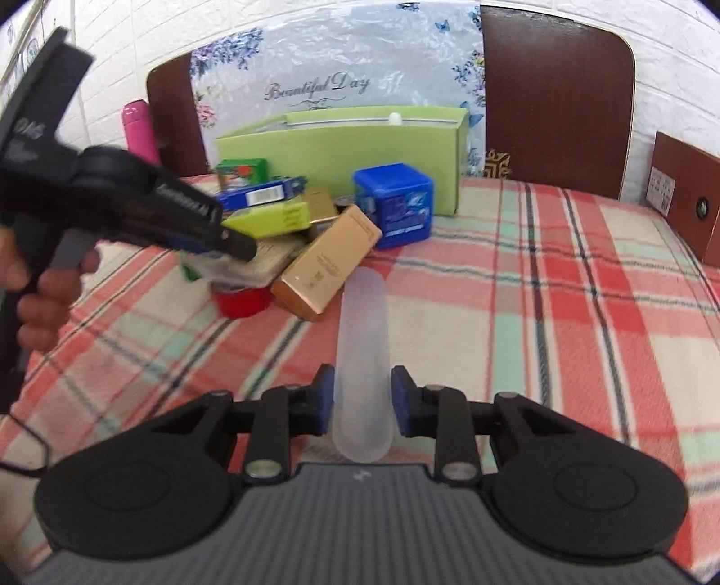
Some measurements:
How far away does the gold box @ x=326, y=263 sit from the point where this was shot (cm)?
21.6 cm
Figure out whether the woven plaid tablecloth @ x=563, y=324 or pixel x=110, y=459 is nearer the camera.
pixel x=110, y=459
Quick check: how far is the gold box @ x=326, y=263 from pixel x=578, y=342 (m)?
0.173 m
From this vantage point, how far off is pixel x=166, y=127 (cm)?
54.7 cm
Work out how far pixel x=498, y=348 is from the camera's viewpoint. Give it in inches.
7.3 in
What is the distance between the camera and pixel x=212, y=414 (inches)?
2.9 in
